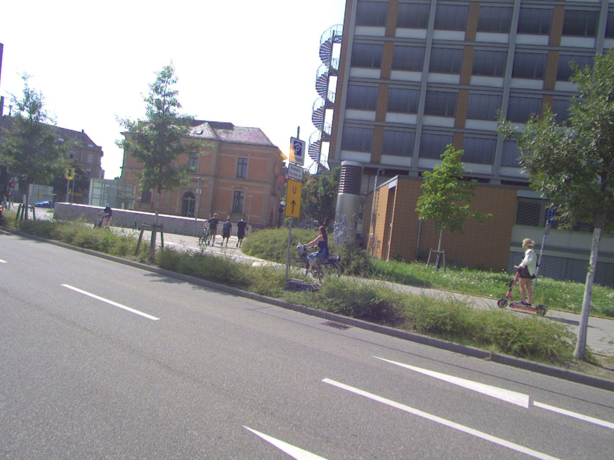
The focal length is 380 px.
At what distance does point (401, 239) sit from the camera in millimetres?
21506

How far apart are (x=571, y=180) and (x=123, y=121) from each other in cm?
1167

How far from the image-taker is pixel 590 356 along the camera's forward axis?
6362mm

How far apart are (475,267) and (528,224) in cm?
360

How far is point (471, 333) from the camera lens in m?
6.72

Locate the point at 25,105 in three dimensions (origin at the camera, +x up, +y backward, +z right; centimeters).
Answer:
(591, -1878, -1383)

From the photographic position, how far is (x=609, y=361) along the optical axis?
6423 mm

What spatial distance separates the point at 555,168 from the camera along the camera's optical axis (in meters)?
5.85

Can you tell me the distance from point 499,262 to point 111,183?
121 feet

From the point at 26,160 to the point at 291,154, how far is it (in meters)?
16.9

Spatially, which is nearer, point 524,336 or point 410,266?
point 524,336

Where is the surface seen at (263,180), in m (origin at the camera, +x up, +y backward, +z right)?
(5.86, -46.98, -5.35)

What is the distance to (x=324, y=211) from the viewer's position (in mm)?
29344

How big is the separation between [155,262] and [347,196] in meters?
7.57

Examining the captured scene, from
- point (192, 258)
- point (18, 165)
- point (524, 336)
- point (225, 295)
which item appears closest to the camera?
point (524, 336)

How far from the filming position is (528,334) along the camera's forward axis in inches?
240

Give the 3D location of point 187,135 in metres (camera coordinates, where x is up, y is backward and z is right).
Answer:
(2.96, -12.42, -3.88)

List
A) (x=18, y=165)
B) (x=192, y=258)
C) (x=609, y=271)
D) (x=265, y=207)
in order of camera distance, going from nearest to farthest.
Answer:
1. (x=192, y=258)
2. (x=18, y=165)
3. (x=609, y=271)
4. (x=265, y=207)

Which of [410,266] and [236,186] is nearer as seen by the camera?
[410,266]

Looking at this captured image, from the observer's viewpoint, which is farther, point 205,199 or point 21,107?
point 205,199

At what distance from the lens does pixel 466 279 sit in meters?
13.8

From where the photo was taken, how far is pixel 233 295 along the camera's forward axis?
8821 millimetres

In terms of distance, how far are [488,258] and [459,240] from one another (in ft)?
5.76
